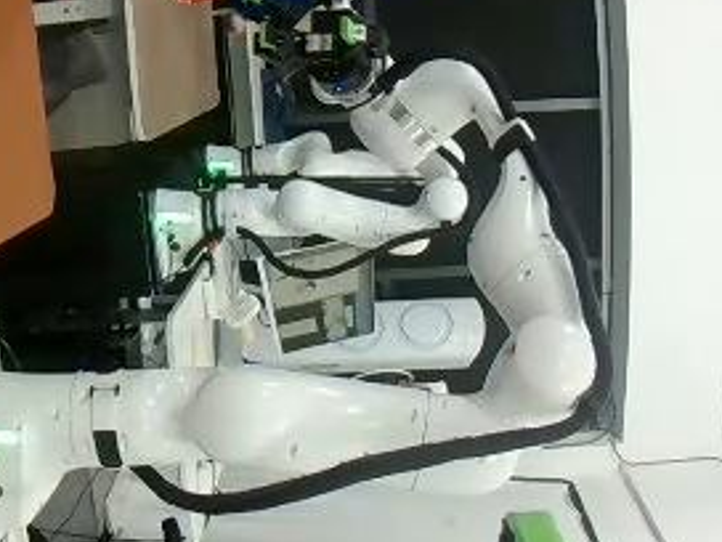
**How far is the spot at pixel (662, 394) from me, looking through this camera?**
Estimated at 5.043 m.

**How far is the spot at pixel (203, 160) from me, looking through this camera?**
Estimated at 2.472 m.

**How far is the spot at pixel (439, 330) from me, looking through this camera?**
Estimated at 3.885 m.

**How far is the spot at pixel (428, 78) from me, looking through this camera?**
Estimated at 1.167 m.

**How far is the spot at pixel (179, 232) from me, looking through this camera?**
Estimated at 2.150 m.

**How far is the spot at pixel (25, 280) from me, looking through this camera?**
Estimated at 2.163 m.

